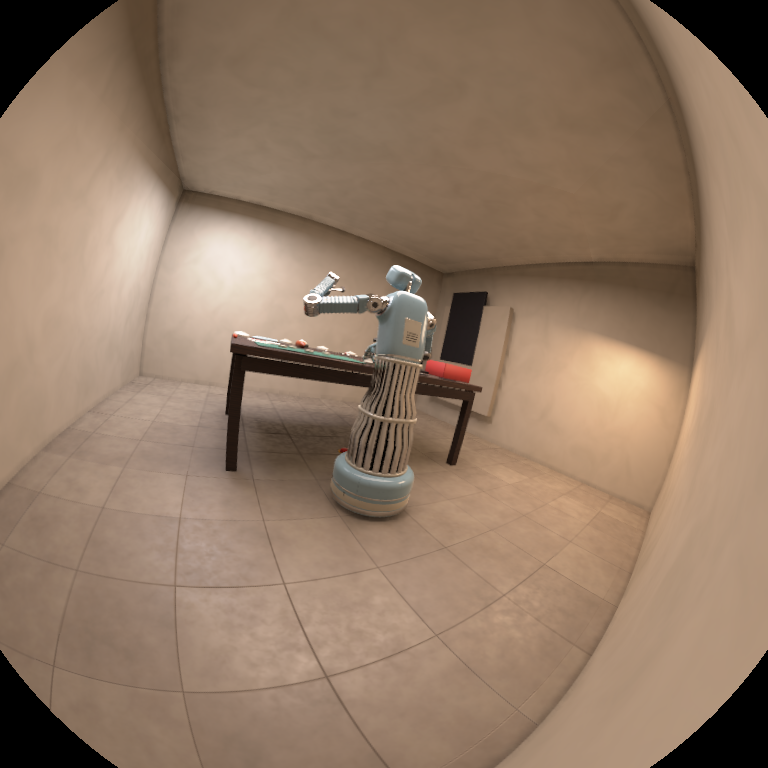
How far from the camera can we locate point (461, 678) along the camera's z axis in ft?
1.596

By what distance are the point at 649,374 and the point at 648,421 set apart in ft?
1.549

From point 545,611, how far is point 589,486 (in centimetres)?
221.7

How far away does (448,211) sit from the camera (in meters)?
2.612

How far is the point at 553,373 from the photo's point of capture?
295.1 centimetres

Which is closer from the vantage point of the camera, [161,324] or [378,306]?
[378,306]

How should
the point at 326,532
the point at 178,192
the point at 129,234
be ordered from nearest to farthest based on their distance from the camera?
the point at 326,532, the point at 129,234, the point at 178,192

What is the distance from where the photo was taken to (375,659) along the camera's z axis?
552 millimetres

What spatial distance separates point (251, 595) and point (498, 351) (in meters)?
3.631

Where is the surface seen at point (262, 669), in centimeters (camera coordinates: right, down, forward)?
(-32.7, 77.0, 42.3)

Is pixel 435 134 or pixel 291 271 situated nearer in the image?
pixel 435 134

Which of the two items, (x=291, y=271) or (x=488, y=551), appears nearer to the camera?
(x=488, y=551)

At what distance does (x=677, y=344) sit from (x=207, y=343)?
539.3cm

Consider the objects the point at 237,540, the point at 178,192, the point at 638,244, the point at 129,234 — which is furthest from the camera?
the point at 178,192

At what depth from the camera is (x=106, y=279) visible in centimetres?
135.5

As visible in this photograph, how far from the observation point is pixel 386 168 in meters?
2.039

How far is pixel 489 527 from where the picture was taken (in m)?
1.460

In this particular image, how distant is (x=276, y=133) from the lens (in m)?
1.579

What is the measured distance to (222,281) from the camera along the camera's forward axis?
120.73 inches

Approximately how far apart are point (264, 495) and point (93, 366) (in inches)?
73.93

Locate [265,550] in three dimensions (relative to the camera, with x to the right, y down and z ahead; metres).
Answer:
(-0.483, 0.678, 0.938)

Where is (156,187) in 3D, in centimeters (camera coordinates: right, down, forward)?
(-224.7, -194.0, 163.3)

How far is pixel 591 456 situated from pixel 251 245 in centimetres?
484.9
